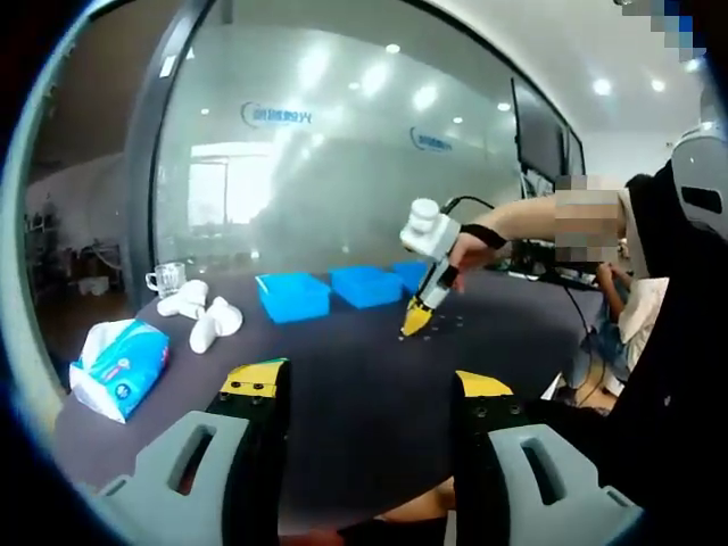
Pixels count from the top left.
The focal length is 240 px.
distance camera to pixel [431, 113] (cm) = 90.1
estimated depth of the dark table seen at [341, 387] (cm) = 23.8
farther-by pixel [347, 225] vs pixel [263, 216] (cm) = 13.9
